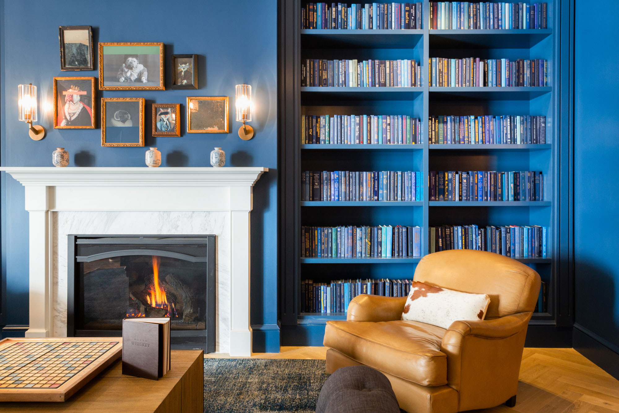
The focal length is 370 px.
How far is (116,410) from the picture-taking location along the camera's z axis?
1148 mm

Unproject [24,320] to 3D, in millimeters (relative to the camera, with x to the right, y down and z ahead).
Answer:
(-2062, 823, 2705)

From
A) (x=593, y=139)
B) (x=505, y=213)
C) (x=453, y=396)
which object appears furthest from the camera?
(x=505, y=213)

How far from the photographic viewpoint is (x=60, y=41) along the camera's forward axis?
8.64 feet

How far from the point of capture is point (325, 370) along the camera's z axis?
2342 mm

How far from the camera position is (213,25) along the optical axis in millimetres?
2660

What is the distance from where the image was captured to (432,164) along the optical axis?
3.12 m

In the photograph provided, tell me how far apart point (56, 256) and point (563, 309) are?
12.2ft

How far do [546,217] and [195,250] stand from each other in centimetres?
265

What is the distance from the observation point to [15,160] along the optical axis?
2.66m

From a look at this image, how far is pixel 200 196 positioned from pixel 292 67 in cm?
116

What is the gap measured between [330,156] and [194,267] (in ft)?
4.55

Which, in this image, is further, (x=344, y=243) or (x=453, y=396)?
(x=344, y=243)

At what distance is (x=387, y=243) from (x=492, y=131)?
46.0 inches

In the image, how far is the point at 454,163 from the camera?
10.2 feet

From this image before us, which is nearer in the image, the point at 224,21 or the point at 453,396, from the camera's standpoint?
the point at 453,396

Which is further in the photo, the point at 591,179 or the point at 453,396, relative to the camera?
the point at 591,179

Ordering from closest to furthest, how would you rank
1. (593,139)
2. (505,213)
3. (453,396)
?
1. (453,396)
2. (593,139)
3. (505,213)

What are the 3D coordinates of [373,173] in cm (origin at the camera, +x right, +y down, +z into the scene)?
(49, -25, 285)

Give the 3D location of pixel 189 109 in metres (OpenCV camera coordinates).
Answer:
(-0.85, -0.69, 2.66)

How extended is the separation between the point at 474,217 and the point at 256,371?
212cm

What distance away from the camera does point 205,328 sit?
2.71m

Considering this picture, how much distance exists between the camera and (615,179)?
2.36 m
